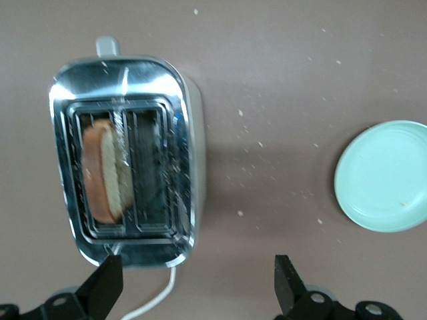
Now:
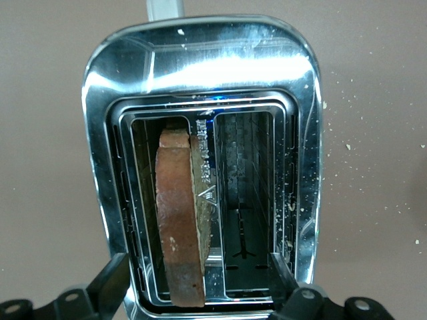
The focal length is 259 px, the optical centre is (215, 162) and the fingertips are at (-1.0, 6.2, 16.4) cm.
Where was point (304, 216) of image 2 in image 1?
[181, 173]
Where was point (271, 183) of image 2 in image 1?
[161, 152]
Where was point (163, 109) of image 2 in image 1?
[96, 107]
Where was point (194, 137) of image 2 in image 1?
[113, 123]
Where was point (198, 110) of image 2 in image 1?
[115, 108]
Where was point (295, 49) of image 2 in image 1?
[167, 74]
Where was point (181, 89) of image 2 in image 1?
[104, 96]
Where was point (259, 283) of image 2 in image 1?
[161, 221]
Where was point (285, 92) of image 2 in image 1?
[165, 98]
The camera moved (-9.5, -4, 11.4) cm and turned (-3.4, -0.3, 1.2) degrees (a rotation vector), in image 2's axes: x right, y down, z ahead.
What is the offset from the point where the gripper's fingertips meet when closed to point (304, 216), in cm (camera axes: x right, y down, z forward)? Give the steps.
Match in image 1: (181, 173)
Lens distortion: small
Corrected for the turn = (181, 173) rotated by (3.4, 0.3, -1.2) degrees = (182, 158)
Disparity in x = 182 − 304 = -122 px
Pixels from centre = 182 − 215 = -33 px
Depth = (focal length × move right − pixels from centre × move ahead) ÷ disparity = (259 × (-9.5) − (-33) × 11.4) ÷ (-122) = (-2460.5 − (-376.2)) ÷ (-122) = -2084.3 ÷ (-122) = 17.1 cm
Right of the camera = (x − centre x) × depth ÷ focal length = (304 − 215) × 17.1 ÷ 259 = 5.9 cm
Down from the camera = (y − centre y) × depth ÷ focal length = (216 − 162) × 17.1 ÷ 259 = 3.6 cm
Offset = (right, down, depth) − fingertips = (5.9, 3.6, 17.1) − (-1.0, 6.2, 16.4) = (6.9, -2.6, 0.7) cm
Is that point where the fingertips would close? no
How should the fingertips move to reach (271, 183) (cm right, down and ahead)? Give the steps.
Match in image 1: (161, 152)
Lens distortion: small
Corrected for the turn = (161, 152) rotated by (3.4, 0.3, -1.2) degrees = (162, 138)
Disparity in x = 162 − 271 = -109 px
Pixels from centre = 162 − 215 = -53 px
Depth = (focal length × move right − pixels from centre × move ahead) ÷ disparity = (259 × (-9.5) − (-53) × 11.4) ÷ (-109) = (-2460.5 − (-604.2)) ÷ (-109) = -1856.3 ÷ (-109) = 17.0 cm
Right of the camera = (x − centre x) × depth ÷ focal length = (271 − 215) × 17.0 ÷ 259 = 3.7 cm
Down from the camera = (y − centre y) × depth ÷ focal length = (183 − 162) × 17.0 ÷ 259 = 1.4 cm
Offset = (right, down, depth) − fingertips = (3.7, 1.4, 17.0) − (-1.0, 6.2, 16.4) = (4.7, -4.8, 0.6) cm
Is that point where the fingertips would close? no
